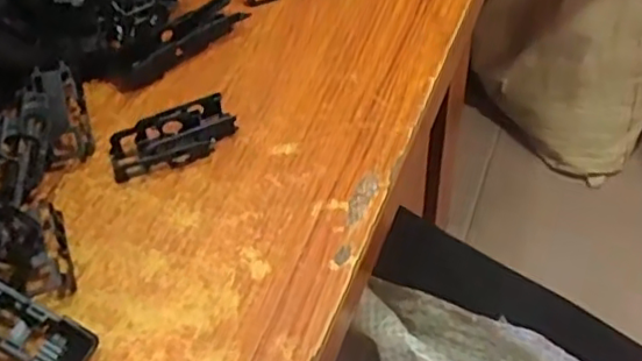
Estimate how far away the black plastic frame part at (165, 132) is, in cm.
29.8
